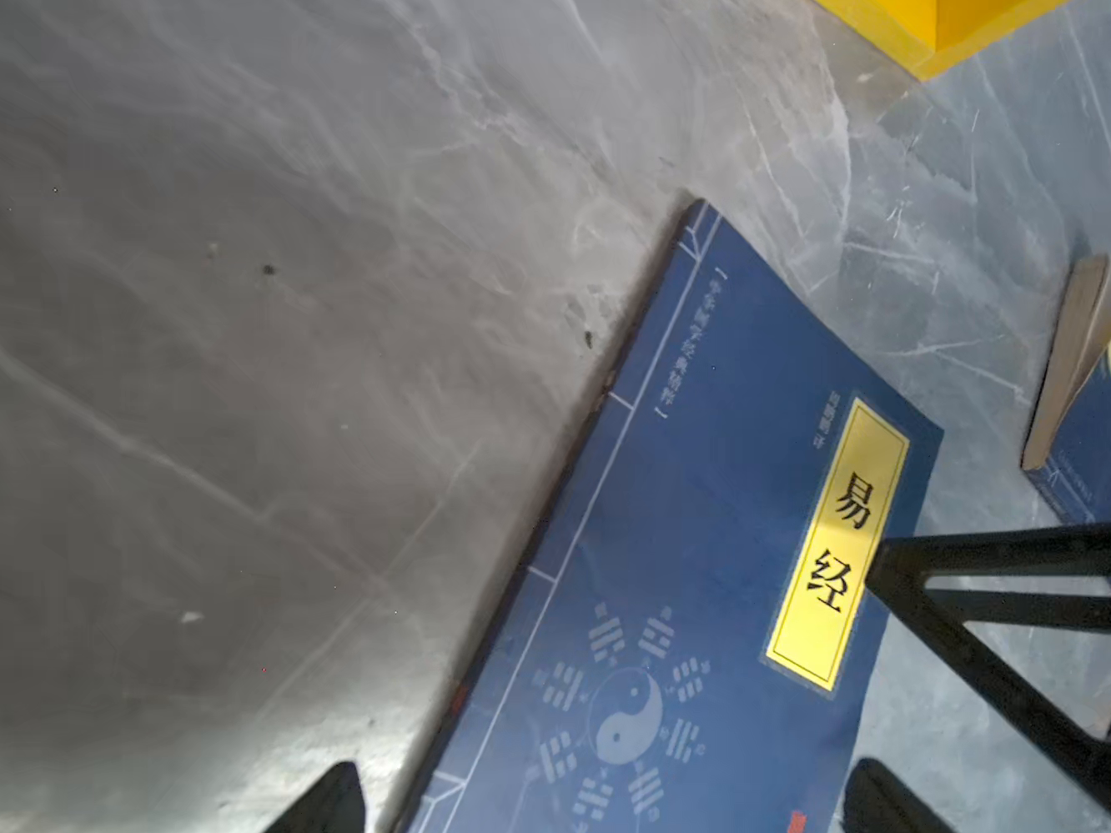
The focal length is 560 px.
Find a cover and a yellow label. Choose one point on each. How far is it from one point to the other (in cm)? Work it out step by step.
Cover: at (630, 784), depth ≈ 15.6 cm
Yellow label: at (808, 641), depth ≈ 18.5 cm
Gap in the image plane ≈ 6.7 cm
Depth gap = 18.5 - 15.6 = 2.9 cm
Straight-line distance = √(gap in the image plane² + depth gap²) = √(6.7² + 2.9²) = 7.3 cm
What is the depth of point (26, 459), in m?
0.101
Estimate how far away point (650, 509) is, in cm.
15.9
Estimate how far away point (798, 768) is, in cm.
18.2
